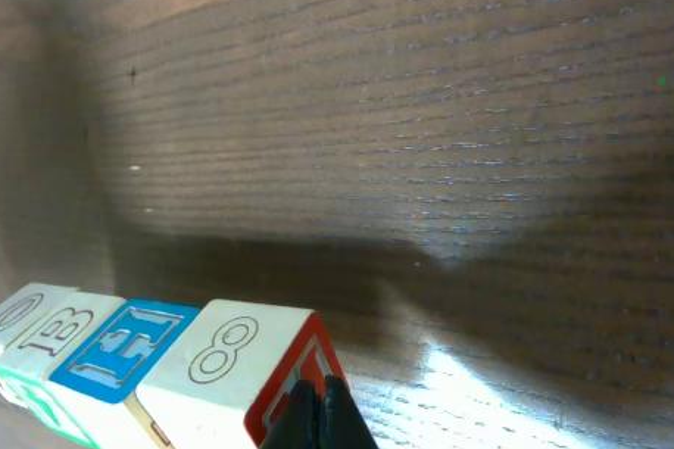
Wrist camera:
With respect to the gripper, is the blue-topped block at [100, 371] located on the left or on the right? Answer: Left
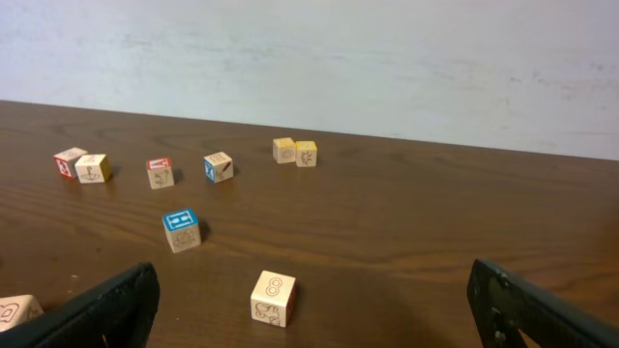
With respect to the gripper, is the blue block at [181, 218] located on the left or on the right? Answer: Left
